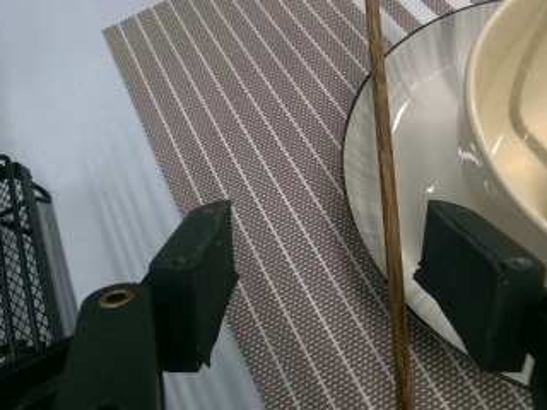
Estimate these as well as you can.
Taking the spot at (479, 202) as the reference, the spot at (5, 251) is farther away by 0.08 metres.
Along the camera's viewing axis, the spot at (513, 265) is 0.06 metres out.
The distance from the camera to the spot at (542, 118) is 0.15 metres.
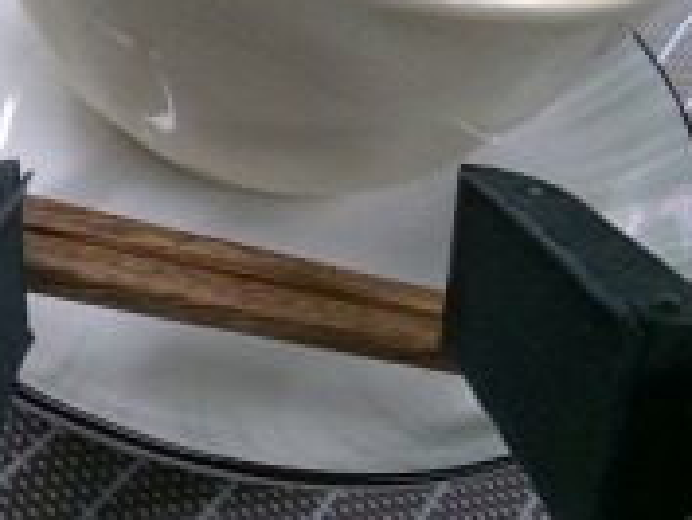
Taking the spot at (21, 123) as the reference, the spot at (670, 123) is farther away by 0.03 metres.
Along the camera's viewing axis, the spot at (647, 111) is 0.19 metres out.
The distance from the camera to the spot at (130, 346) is 0.13 metres.
